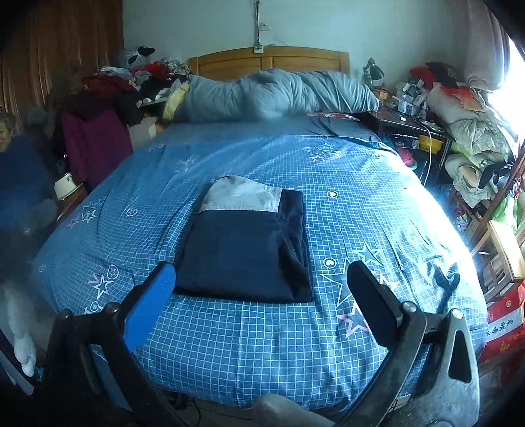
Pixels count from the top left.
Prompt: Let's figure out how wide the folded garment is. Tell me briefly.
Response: It's about 26.3 cm across.

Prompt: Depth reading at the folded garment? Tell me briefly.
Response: Around 38.5 cm.

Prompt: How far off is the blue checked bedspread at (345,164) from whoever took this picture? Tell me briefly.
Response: It's roughly 67.7 cm from the lens.

